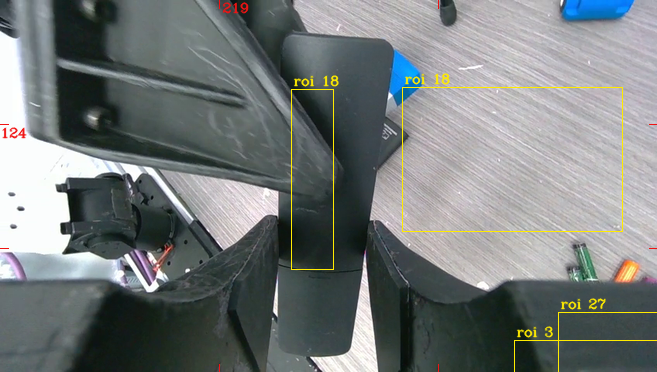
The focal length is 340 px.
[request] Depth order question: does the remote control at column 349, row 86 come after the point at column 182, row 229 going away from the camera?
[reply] nope
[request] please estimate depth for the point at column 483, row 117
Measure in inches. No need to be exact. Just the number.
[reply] 14
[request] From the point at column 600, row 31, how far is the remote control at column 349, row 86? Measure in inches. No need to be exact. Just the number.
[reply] 15
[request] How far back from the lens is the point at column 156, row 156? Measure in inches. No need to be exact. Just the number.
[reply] 4
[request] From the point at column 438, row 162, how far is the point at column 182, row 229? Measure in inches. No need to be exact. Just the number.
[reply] 14
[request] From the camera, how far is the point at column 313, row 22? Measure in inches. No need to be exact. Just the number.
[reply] 19
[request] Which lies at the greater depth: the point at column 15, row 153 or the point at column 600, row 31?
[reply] point at column 15, row 153
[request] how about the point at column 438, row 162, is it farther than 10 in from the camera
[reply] yep
